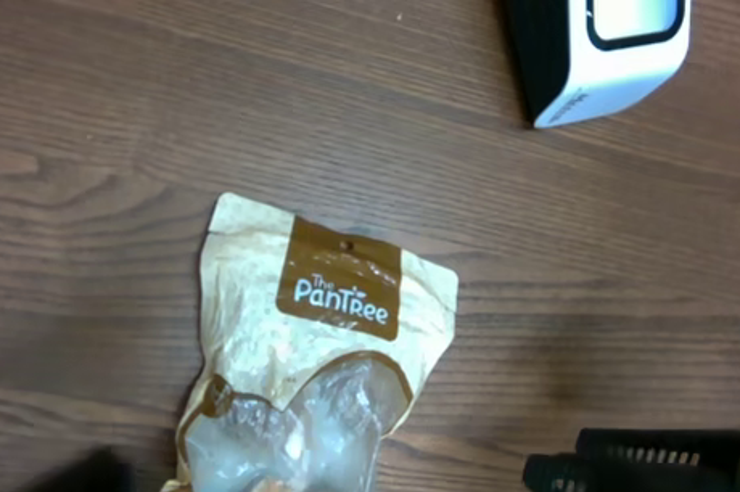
Question: how far do the fingers have to go forward to get to the tan pouch at [327, 312]
A) 0.174 meters
B) 0.032 meters
C) 0.056 meters
D) 0.099 meters
Answer: A

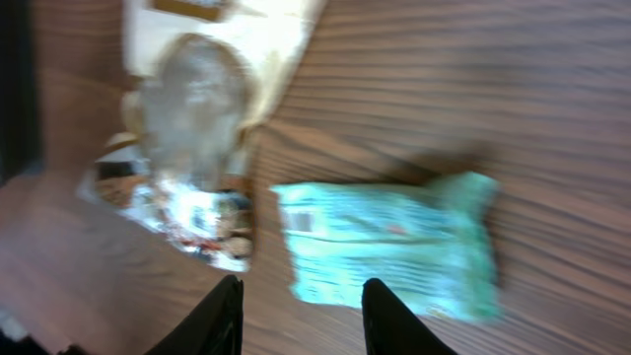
Question: how far do the fingers have to go forward to get to the small green packet at [397, 233]
A) 0.030 meters
B) 0.066 meters
Answer: B

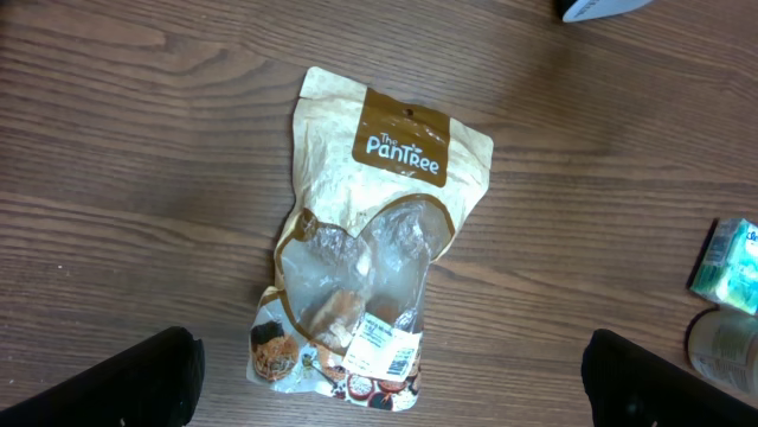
Question: how far do the fingers have to go forward to get to the white barcode sticker at [383, 349]
A) 0.127 meters
B) 0.064 meters
Answer: A

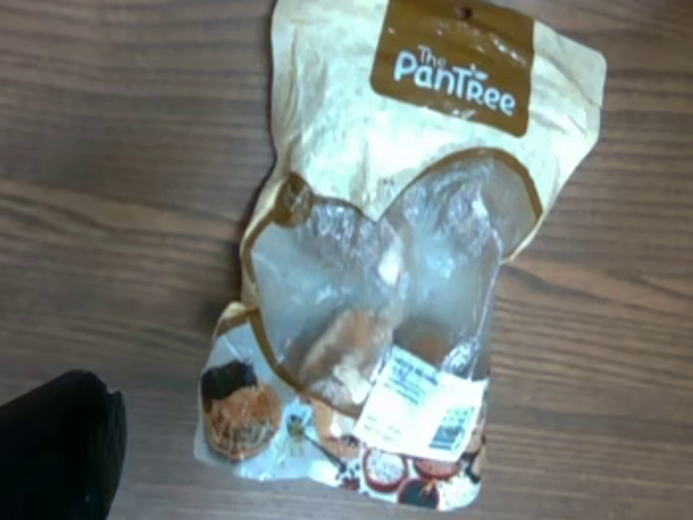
Question: how far do the fingers have to go forward to get to the tan pouch at [438, 95]
A) 0.396 meters
B) 0.267 meters
C) 0.180 meters
Answer: C

